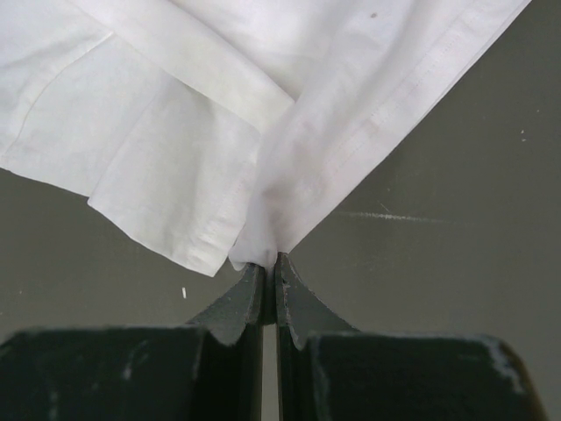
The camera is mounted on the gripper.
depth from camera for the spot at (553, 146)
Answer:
Maybe 0.214 metres.
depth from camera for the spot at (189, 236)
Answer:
Maybe 0.219 metres.
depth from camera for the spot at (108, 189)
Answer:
Maybe 0.203 metres.
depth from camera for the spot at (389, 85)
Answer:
Maybe 0.194 metres.
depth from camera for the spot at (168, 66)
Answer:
Maybe 0.209 metres.
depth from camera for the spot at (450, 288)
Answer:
Maybe 0.231 metres.
